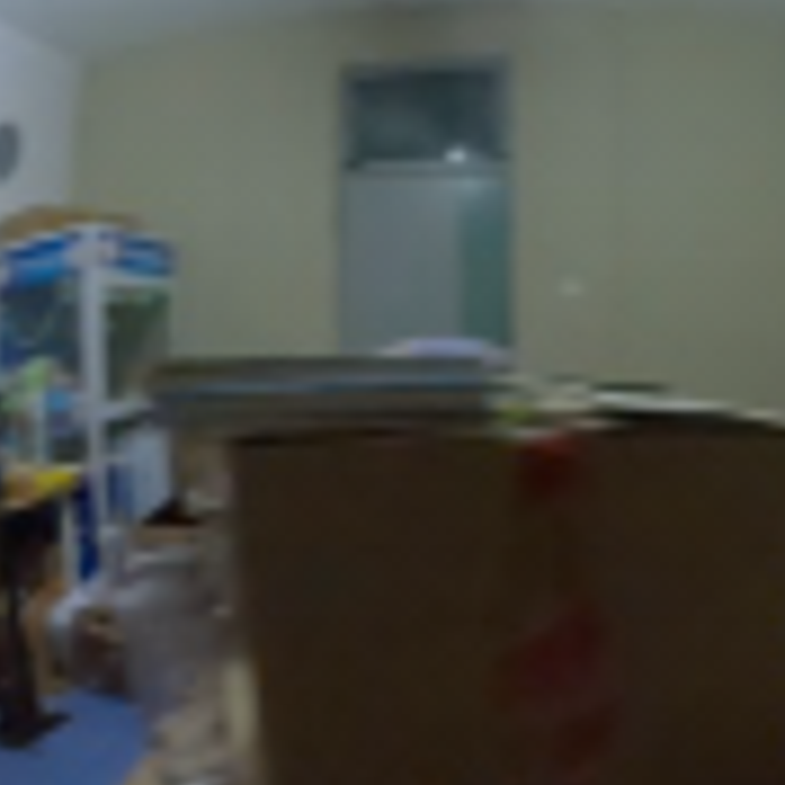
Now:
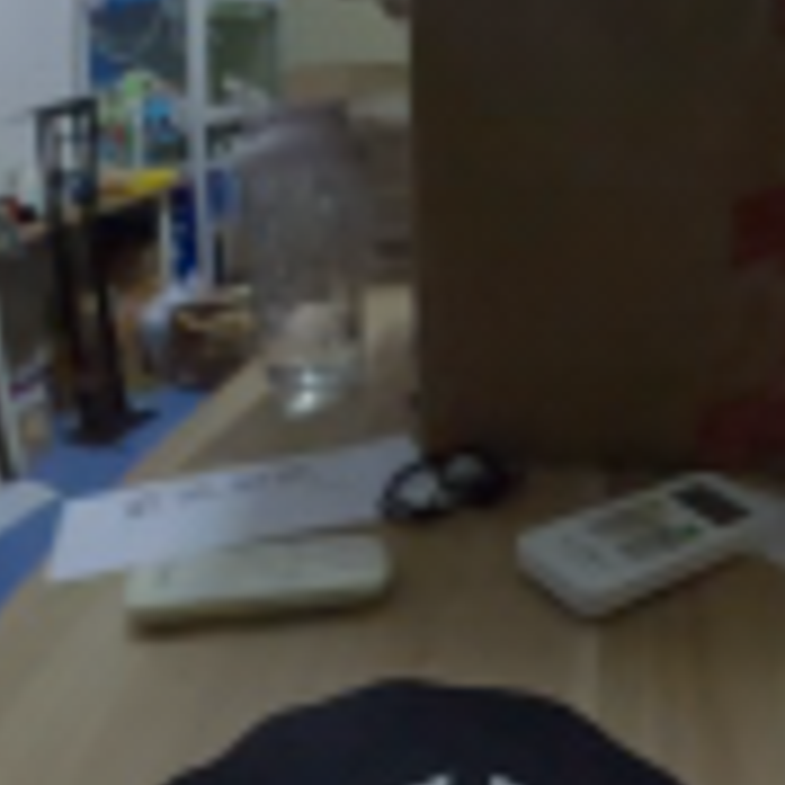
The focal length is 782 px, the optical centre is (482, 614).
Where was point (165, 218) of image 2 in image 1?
[66, 518]
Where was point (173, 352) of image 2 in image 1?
[80, 655]
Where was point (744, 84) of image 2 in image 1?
[499, 559]
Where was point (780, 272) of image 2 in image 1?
[543, 704]
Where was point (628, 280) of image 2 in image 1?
[422, 730]
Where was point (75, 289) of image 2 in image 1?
out of view
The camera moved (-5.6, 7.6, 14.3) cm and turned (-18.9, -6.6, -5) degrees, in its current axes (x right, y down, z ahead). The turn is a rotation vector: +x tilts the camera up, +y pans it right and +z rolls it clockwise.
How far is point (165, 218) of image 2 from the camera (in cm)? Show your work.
Same point in image 1: (66, 518)
Lens distortion: too large to triangulate
Depth by eye ≈ 247.3 cm
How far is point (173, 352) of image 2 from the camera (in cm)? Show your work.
Same point in image 1: (80, 655)
Lens distortion: too large to triangulate
Depth by eye ≈ 239.9 cm
